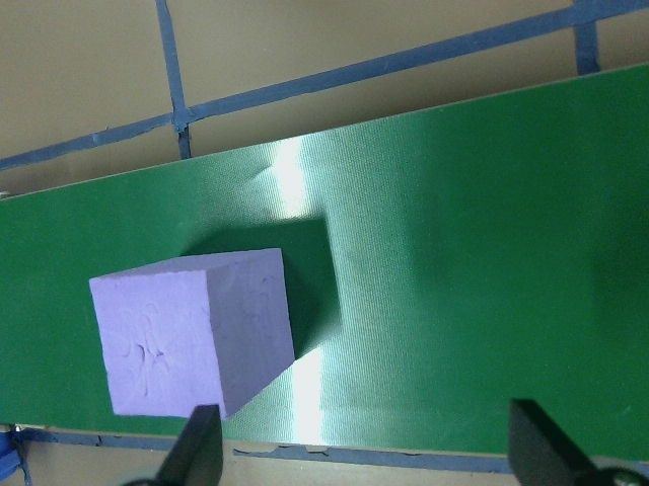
Prompt: What's the camera depth reading for the surface at (545, 467)? Use inches. Return JSON.
Response: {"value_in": 4.7}

Prompt: Is the surface at (223, 73) or the surface at (477, 204) the nearer one? Return JSON.
Response: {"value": "surface at (477, 204)"}

Prompt: Between the surface at (128, 403) and the surface at (545, 467), what's the distance? Use inches. Return JSON.
Response: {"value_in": 6.1}

